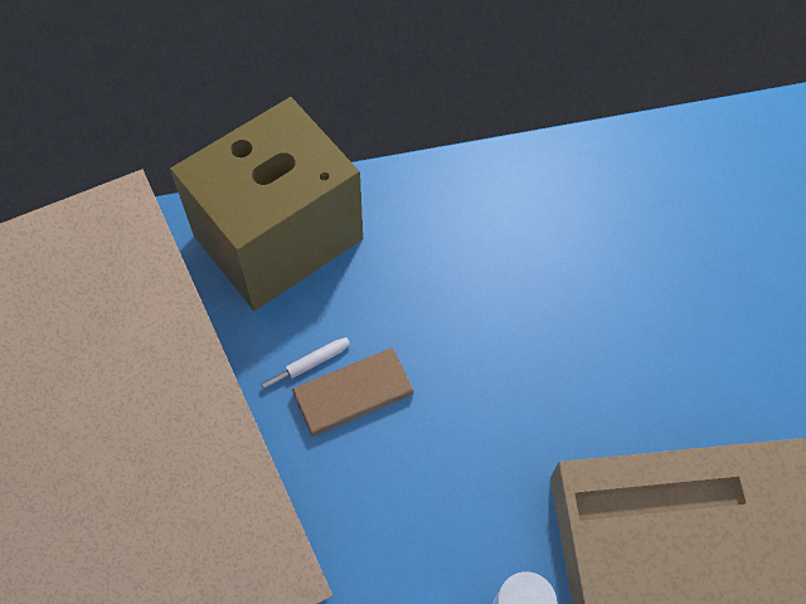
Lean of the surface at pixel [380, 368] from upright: 90°
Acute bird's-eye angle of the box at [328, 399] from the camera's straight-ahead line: 64°
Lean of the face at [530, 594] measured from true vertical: 90°
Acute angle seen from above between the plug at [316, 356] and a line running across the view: 31°
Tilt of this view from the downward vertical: 27°
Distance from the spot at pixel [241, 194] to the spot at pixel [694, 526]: 0.31 metres
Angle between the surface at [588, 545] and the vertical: 90°
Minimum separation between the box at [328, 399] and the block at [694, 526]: 0.09 metres
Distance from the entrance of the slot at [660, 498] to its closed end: 0.01 metres
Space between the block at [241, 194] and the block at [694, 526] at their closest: 0.20 metres
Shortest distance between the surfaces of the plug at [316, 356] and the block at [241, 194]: 0.05 metres
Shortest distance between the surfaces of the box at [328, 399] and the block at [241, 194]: 0.06 metres
